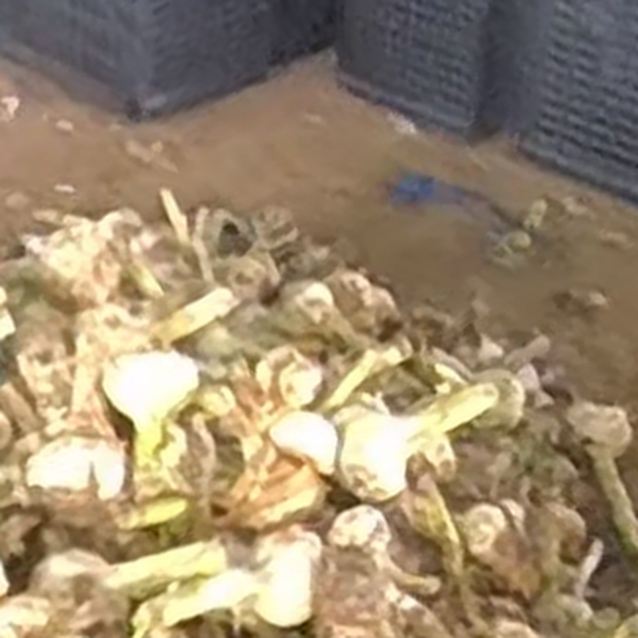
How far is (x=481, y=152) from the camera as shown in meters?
1.753

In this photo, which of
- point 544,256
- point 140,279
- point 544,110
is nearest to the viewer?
point 140,279

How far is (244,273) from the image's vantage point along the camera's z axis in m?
1.300

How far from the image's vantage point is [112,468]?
0.844 meters

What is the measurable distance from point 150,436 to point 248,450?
0.062 metres

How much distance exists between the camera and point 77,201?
1570 millimetres

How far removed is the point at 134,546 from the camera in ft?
2.813

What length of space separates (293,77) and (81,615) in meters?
1.175

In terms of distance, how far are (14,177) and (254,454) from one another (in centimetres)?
80.4

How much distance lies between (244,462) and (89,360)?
11.7cm

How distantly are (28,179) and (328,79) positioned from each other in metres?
0.464

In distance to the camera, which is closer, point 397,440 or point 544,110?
point 397,440

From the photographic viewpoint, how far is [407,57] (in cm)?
178.1

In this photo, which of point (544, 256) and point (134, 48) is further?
point (134, 48)

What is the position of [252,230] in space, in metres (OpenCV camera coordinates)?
(-0.072, -0.097, 1.530)

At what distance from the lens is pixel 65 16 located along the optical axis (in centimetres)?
178.4

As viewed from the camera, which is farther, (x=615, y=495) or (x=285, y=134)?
(x=285, y=134)

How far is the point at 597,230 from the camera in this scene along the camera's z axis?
1.602 m

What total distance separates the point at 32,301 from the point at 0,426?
202mm

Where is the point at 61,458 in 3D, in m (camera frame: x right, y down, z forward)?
(-0.153, 0.083, 0.840)

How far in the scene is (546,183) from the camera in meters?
1.670

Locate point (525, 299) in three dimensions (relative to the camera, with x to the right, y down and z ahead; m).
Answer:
(0.214, -0.020, 1.439)

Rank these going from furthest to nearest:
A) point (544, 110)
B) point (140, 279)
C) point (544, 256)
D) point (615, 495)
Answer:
point (544, 110) > point (544, 256) > point (140, 279) > point (615, 495)
